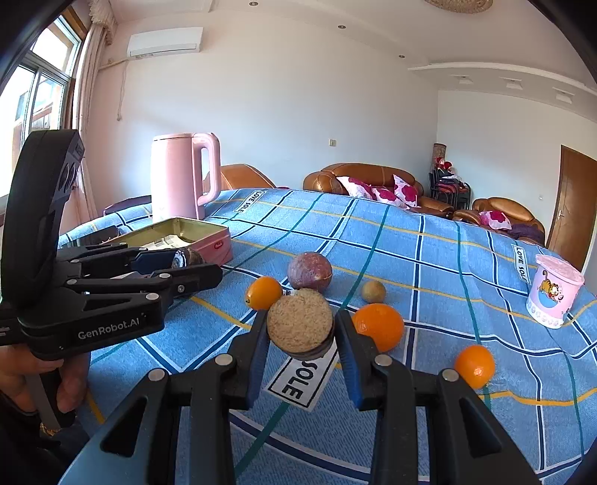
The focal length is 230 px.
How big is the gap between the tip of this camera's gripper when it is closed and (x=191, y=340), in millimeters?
116

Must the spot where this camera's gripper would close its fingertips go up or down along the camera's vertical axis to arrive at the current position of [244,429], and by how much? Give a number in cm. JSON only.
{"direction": "down", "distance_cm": 7.3}

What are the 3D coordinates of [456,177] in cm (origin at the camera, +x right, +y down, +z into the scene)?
(264.3, -136.1, 307.1)

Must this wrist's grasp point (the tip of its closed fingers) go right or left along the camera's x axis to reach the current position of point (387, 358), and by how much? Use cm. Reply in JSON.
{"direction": "right", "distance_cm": 3.0}

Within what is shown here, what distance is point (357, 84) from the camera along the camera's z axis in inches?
96.97

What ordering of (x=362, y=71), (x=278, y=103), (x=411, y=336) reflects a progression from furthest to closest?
(x=362, y=71), (x=278, y=103), (x=411, y=336)

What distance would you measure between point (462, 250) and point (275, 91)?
262.5 centimetres

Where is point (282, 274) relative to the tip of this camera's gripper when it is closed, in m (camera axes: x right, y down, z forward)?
(-0.025, -0.014, 0.168)

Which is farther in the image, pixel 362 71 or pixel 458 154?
pixel 458 154

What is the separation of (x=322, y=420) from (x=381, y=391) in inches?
3.46

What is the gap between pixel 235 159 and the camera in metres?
2.248

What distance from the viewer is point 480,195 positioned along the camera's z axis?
3.016 metres

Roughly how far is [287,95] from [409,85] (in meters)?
2.411

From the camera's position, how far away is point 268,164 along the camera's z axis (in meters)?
2.435

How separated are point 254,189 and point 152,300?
534mm

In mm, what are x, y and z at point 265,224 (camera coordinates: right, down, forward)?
(-73, -66, 456)

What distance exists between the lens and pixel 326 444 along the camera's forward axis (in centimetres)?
10.5

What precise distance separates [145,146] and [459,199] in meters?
4.434

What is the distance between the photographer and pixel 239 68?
1791 millimetres

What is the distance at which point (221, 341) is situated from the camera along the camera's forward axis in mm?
184

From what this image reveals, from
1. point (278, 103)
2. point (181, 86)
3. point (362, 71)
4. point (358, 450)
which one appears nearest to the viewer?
point (358, 450)

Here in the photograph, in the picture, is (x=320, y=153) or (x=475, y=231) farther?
(x=320, y=153)

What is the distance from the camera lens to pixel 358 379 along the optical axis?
0.069m

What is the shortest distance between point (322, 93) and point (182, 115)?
1.686 m

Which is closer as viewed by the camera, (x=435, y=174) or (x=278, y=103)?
(x=278, y=103)

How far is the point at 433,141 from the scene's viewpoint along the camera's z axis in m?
3.540

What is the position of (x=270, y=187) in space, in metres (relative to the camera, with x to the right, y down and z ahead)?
(-0.181, -0.408, 1.297)
